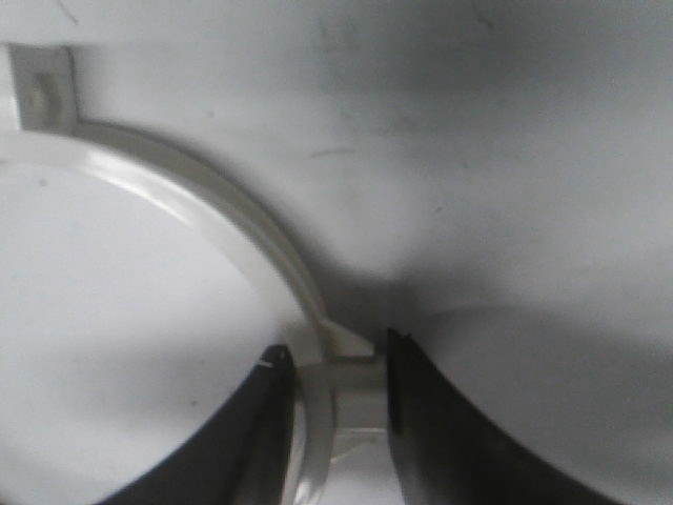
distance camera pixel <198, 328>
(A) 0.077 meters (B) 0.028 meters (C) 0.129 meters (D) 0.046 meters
(C) 0.129 meters
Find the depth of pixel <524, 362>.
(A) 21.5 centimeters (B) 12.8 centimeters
(B) 12.8 centimeters
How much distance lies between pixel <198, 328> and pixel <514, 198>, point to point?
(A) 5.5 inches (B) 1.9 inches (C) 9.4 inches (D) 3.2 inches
(D) 3.2 inches
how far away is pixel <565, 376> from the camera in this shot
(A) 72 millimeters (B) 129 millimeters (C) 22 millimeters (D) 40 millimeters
(B) 129 millimeters
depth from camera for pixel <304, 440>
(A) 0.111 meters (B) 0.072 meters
(A) 0.111 meters
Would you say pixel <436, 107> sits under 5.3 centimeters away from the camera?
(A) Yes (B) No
(B) No
